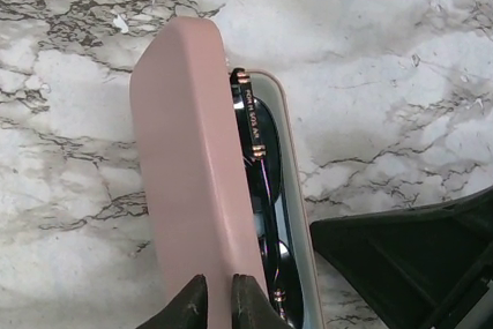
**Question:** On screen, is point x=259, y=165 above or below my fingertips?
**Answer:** Point x=259, y=165 appears above the fingertips in the 2D image.

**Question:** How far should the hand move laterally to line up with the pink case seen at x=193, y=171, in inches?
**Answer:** 0.4 inches left to line up with the pink case seen at x=193, y=171.

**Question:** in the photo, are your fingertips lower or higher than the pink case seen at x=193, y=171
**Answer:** In the photo, the fingertips appear lower than the pink case seen at x=193, y=171.

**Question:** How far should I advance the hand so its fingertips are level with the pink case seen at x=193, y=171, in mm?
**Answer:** Roughly 44 millimeters.

